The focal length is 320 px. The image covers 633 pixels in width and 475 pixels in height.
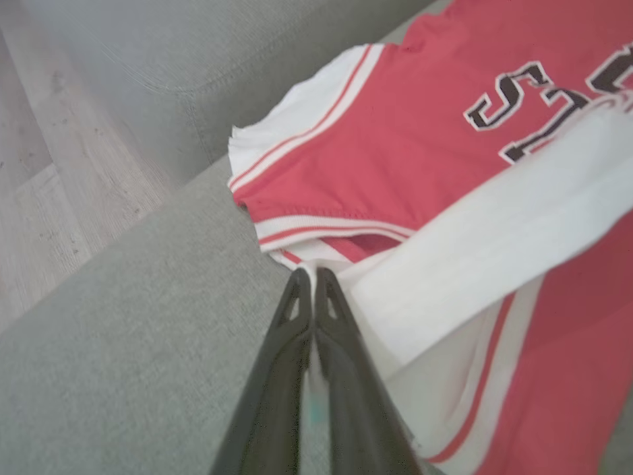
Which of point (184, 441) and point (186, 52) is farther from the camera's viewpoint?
point (186, 52)

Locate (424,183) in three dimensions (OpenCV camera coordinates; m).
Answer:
(0.060, -0.030, 0.183)

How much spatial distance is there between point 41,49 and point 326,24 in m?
1.36

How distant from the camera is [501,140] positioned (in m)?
0.18

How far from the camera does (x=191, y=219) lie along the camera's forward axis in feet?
0.71

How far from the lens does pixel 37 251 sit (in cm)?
72.4

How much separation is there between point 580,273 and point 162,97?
0.40 meters

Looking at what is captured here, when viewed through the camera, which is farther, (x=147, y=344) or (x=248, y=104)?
(x=248, y=104)

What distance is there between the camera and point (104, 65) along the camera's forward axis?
42.4cm

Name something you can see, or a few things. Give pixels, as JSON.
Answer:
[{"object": "white sleeve", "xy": [509, 224]}]

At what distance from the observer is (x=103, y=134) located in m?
0.86

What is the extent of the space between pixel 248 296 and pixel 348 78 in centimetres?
17.6

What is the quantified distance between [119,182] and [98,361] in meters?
0.73

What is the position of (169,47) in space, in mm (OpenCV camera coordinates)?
(-164, -211, 358)

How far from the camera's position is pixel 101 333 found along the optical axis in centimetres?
18.7

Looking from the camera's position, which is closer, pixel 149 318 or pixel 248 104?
pixel 149 318

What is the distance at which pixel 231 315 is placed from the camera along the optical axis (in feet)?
0.56

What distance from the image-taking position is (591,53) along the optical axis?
0.663 feet
